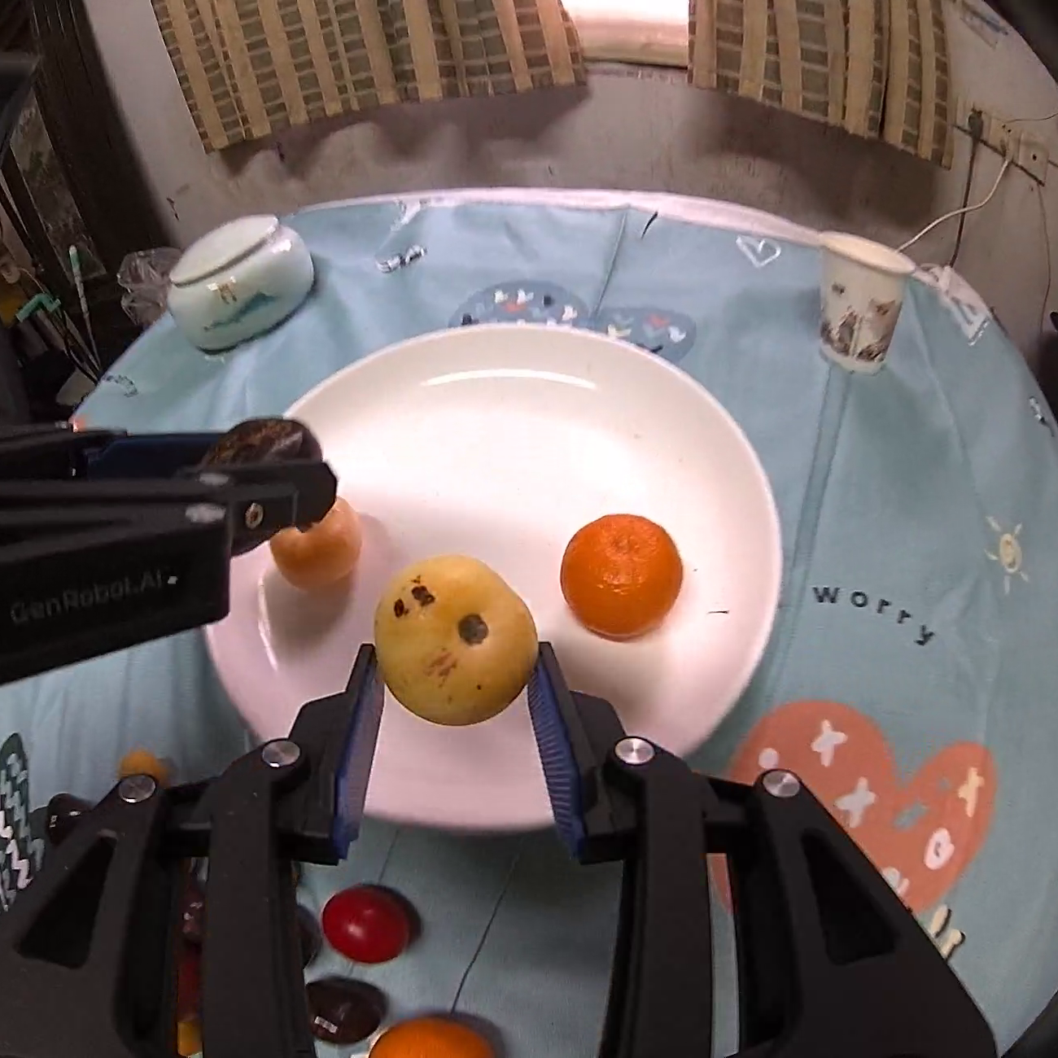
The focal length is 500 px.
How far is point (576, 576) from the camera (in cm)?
17.4
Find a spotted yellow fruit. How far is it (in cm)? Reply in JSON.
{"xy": [454, 650], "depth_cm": 9.7}
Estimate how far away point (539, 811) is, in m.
0.13
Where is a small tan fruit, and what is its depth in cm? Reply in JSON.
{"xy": [318, 553], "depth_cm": 20.5}
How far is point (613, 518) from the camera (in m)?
0.18
